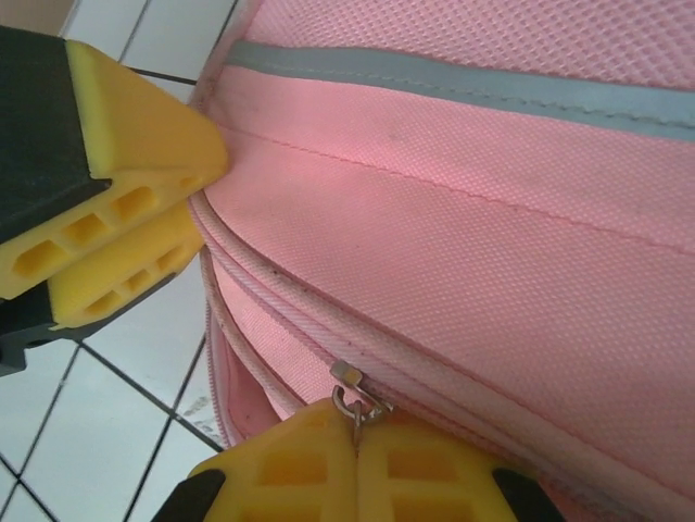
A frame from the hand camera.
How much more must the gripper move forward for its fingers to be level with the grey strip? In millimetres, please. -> That'd be 10mm.
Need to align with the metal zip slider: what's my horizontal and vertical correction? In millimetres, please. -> Go 4mm right and 13mm up.
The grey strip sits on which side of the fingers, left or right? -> My answer: right.
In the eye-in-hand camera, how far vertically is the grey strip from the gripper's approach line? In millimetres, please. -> You need 63mm up.
